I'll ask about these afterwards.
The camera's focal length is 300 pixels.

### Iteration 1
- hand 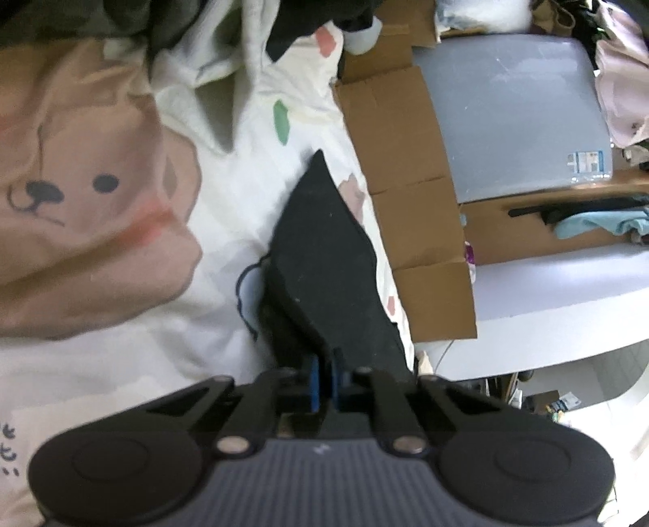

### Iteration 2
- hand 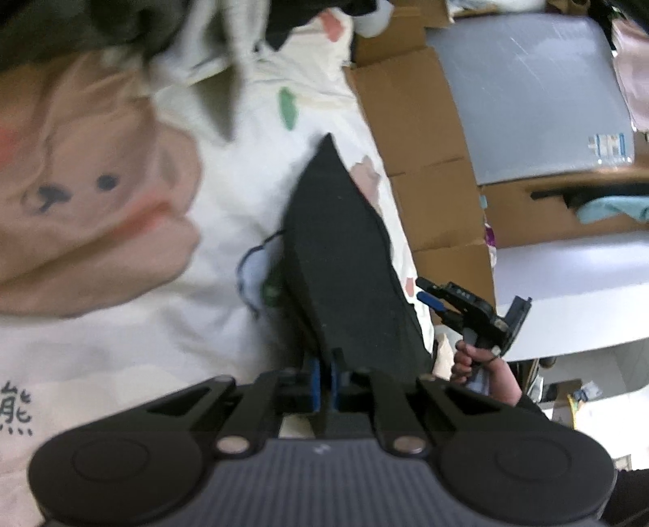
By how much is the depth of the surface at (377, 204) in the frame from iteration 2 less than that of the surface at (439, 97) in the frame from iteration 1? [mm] 93 millimeters
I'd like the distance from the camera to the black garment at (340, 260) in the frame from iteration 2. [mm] roughly 317 millimeters
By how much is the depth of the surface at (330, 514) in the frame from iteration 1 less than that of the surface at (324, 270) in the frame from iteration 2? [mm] 252 millimeters
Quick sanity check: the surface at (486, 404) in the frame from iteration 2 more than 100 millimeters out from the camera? no
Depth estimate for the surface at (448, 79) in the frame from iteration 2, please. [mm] roughly 567 millimeters
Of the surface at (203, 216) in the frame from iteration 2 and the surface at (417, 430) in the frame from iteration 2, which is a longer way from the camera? the surface at (203, 216) in the frame from iteration 2
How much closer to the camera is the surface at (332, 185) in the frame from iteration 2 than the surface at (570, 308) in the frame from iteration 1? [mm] 325 millimeters
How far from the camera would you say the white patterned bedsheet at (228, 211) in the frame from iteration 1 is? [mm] roughly 198 millimeters
